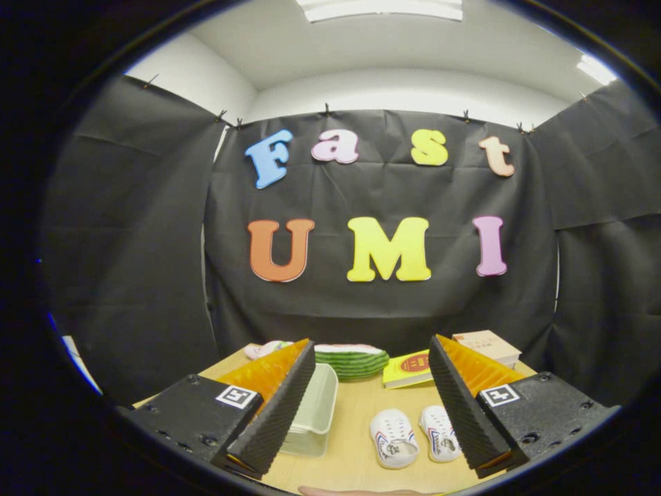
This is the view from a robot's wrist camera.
Please tell me the depth of point x=335, y=177 as seen from the camera. Roughly 101.6 centimetres
Of point x=421, y=312 and point x=237, y=323, which has the smaller depth? Point x=421, y=312
I want to know how far point x=449, y=92 is from the camera. Roughly 104.1 centimetres
How much distance separates the camera from point x=419, y=99? Roughly 108.1 centimetres
Let me know the depth of point x=323, y=318. Roughly 93.7 centimetres
